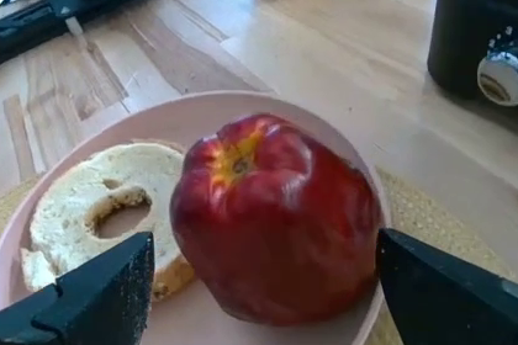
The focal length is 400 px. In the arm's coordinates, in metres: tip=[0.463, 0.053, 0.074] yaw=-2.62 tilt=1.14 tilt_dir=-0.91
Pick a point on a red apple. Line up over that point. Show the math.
Red apple: pixel (276, 215)
Where the gripper would land: (279, 276)
Gap right in the picture ≈ 0.004 m
Gap up in the picture ≈ 0.009 m
Picture right, in the arm's axes = (cos(yaw), sin(yaw)) = (cos(-2.62), sin(-2.62)) = (-0.867, -0.498)
Picture up, in the arm's axes = (-sin(yaw), cos(yaw)) = (0.498, -0.867)
Move = gap right × picture right + gap up × picture up = 0.004 × (-0.867, -0.498) + 0.009 × (0.498, -0.867) = (0.001, -0.010) m
Target = tip + move = (0.463, 0.053) + (0.001, -0.010) = (0.464, 0.043) m
Length of the move = √(0.001² + (-0.010)²) = 0.010 m
Already lined up (within 0.02 m)? 0.010 < 0.02, so yes
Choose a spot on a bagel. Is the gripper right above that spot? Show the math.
Bagel: pixel (128, 174)
Where the gripper would land: (279, 276)
Gap right in the picture ≈ -0.083 m
Gap up in the picture ≈ 0.095 m
Picture right, in the arm's axes = (cos(yaw), sin(yaw)) = (cos(-2.62), sin(-2.62)) = (-0.867, -0.498)
Picture up, in the arm's axes = (-sin(yaw), cos(yaw)) = (0.498, -0.867)
Move = gap right × picture right + gap up × picture up = -0.083 × (-0.867, -0.498) + 0.095 × (0.498, -0.867) = (0.119, -0.041) m
Target = tip + move = (0.463, 0.053) + (0.119, -0.041) = (0.582, 0.012) m
Length of the move = √(0.119² + (-0.041)²) = 0.126 m
Lined up (within 0.02 m)? 0.126 ≥ 0.02, so no
